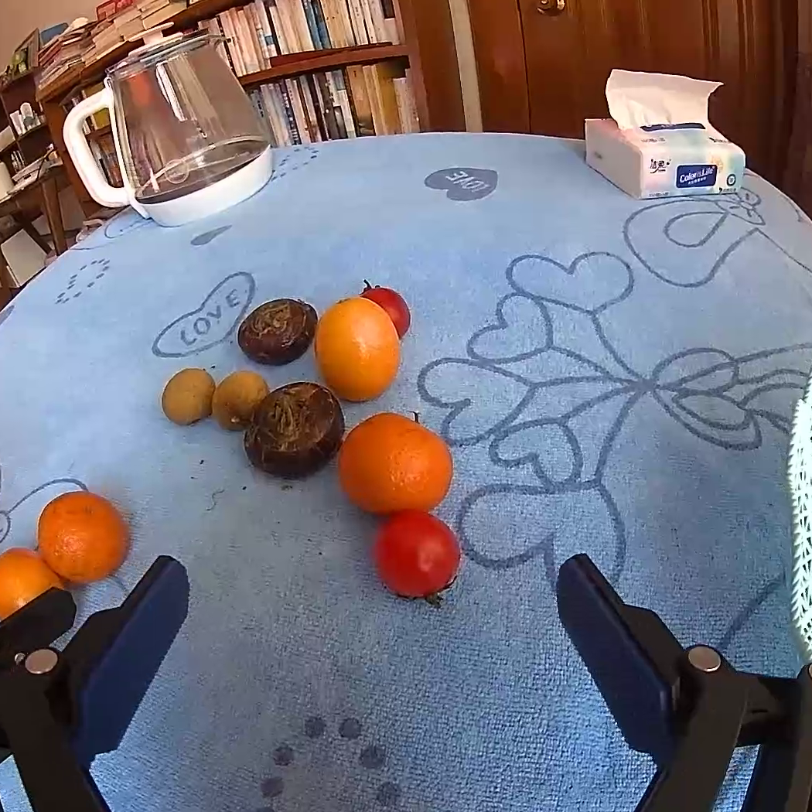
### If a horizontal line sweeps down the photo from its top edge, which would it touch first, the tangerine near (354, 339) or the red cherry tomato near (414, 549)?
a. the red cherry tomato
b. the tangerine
b

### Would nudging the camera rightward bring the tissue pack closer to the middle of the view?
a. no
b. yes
b

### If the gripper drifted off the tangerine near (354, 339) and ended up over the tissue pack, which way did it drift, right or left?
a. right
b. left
a

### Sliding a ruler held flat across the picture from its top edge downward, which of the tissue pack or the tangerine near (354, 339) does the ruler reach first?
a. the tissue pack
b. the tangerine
a

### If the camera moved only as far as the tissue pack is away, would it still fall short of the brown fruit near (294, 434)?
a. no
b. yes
a

